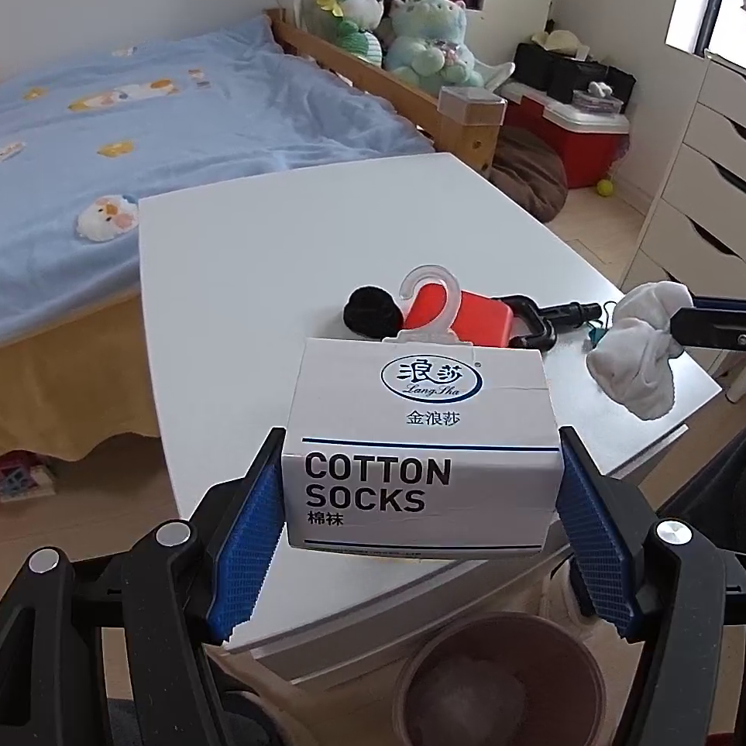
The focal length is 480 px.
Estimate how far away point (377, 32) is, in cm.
123.9
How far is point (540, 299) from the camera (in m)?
0.345
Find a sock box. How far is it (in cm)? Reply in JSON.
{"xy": [418, 455], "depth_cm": 10.2}
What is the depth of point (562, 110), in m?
1.458
